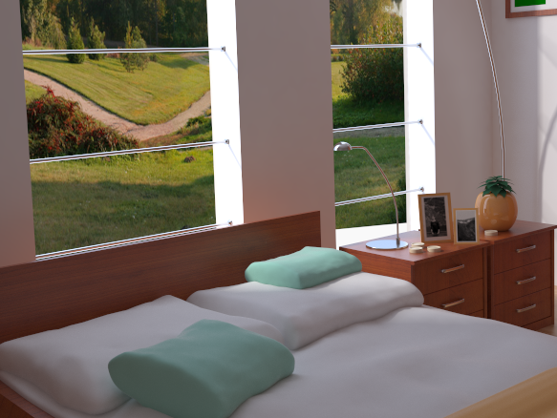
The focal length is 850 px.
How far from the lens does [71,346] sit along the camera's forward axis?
90.3 inches

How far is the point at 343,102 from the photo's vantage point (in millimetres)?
5955

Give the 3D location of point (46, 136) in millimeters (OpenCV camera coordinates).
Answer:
(-1397, -433, 5034)

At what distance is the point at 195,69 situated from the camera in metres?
5.50

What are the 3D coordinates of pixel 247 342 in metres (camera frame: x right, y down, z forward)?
(-0.08, 0.35, 2.23)

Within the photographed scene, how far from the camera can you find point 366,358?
7.91ft

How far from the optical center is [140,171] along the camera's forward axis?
17.7 ft

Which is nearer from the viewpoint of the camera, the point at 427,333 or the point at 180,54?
the point at 427,333

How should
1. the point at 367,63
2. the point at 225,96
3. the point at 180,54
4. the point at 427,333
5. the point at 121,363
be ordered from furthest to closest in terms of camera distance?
the point at 367,63
the point at 180,54
the point at 225,96
the point at 427,333
the point at 121,363

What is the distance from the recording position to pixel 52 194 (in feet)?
16.7

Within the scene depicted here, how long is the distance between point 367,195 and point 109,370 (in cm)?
419

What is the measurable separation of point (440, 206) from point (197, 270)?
100cm

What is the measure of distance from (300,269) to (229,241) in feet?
1.11

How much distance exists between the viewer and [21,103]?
2.76 metres

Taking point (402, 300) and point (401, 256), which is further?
point (401, 256)

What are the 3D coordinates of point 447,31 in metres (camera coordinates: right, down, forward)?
(0.82, -0.87, 4.12)

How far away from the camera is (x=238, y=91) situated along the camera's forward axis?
3.33 metres

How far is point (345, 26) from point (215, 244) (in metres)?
3.26

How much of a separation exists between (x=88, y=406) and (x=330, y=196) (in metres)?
1.87

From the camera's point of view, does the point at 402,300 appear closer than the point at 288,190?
Yes

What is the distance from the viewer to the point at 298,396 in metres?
2.11

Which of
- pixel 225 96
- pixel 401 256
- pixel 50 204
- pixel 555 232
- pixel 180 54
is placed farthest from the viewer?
pixel 180 54

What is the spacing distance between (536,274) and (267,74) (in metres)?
1.38
